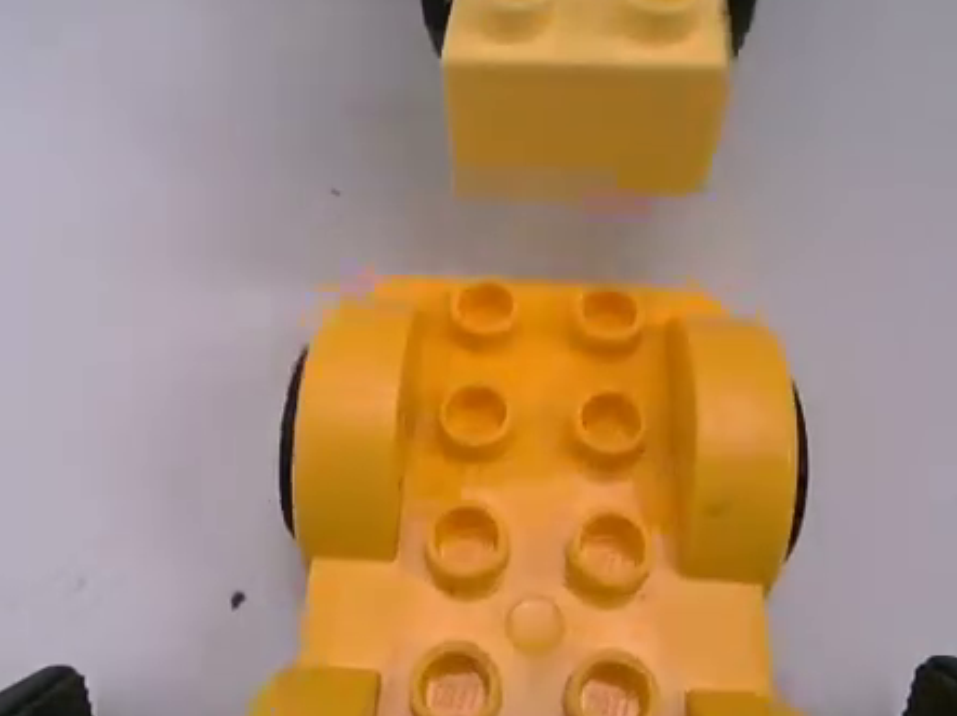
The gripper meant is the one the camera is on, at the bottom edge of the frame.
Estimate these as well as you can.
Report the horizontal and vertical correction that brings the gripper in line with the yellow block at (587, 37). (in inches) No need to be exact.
0 inches right / 3 inches up
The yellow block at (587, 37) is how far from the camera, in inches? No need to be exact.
4 inches
